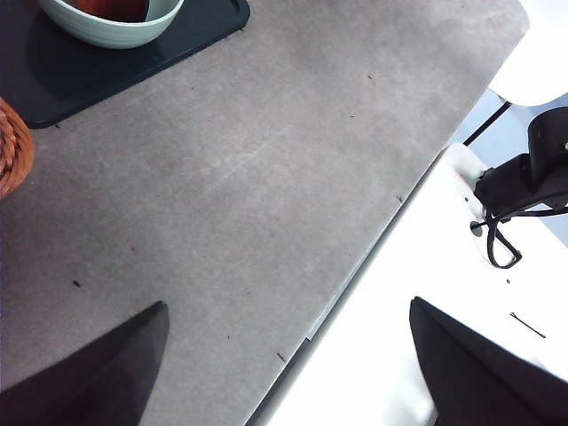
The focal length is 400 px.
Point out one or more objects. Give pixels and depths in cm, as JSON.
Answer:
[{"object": "bowl", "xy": [114, 27], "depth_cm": 29.6}]

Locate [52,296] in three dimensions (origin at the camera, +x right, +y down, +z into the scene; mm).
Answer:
(-155, 55, 265)

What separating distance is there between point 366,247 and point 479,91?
35.3 centimetres

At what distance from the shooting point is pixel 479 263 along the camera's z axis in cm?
46.0

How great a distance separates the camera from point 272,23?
0.449 meters

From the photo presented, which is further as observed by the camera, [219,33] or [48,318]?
[219,33]

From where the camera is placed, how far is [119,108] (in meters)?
0.332

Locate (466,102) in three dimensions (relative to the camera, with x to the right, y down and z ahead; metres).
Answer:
(0.247, -0.156, 0.570)

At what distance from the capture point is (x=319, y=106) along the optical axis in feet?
1.431

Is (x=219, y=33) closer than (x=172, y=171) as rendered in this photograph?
No

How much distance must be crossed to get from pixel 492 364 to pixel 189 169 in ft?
0.970

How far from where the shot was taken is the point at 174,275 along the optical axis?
1.000ft

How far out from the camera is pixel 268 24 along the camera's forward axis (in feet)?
1.461

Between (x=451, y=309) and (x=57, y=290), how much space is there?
35.5 centimetres

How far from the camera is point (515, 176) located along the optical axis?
1.452ft

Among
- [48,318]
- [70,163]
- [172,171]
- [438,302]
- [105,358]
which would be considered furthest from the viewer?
[438,302]

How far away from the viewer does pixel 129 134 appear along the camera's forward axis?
328mm

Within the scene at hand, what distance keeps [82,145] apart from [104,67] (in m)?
0.075
